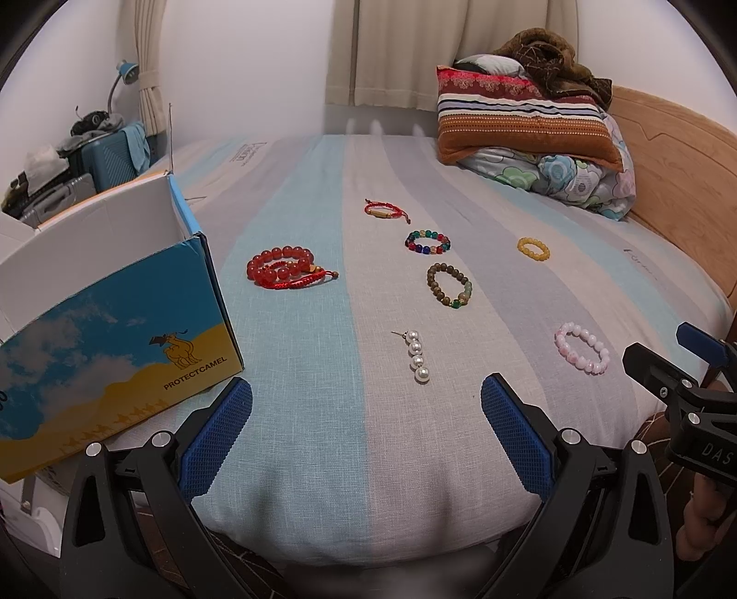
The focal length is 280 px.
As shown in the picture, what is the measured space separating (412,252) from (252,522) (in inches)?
13.24

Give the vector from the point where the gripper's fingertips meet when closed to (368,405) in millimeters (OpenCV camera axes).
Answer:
(2, 39, 63)

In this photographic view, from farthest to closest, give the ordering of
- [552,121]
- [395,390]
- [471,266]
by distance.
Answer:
1. [552,121]
2. [471,266]
3. [395,390]

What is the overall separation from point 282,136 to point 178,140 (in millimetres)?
571

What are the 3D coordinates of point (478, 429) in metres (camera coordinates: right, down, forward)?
(0.081, 0.091, 0.179)

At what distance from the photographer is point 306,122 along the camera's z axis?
109.3 centimetres

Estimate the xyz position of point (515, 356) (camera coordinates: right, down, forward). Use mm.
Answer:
(137, 50, 230)

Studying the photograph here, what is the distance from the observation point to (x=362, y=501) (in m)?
0.143

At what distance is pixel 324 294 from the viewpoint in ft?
0.928

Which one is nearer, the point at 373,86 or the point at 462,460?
the point at 462,460

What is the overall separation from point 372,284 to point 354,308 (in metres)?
0.043

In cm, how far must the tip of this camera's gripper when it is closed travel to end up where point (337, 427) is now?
7.3

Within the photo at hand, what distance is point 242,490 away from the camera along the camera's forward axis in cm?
14.0

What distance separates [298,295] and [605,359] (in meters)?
0.339

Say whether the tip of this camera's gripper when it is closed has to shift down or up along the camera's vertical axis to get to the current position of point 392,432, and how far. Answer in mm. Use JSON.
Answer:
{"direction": "down", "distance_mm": 54}

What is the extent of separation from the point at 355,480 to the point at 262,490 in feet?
0.198

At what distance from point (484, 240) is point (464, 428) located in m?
0.322

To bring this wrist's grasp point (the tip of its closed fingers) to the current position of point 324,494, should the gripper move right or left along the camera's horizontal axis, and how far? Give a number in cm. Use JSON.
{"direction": "left", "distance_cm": 2.6}

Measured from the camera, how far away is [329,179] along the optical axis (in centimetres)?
65.0

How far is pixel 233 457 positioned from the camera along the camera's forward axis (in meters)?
0.157

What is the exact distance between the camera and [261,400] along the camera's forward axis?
0.191m

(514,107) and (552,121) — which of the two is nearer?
(552,121)

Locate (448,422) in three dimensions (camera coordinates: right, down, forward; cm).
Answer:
(5.9, 8.6, 18.4)

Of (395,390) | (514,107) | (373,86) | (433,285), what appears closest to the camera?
(395,390)

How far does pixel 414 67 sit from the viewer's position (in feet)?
2.872

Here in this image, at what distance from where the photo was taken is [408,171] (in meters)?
0.772

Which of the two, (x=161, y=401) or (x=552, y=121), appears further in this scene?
(x=552, y=121)
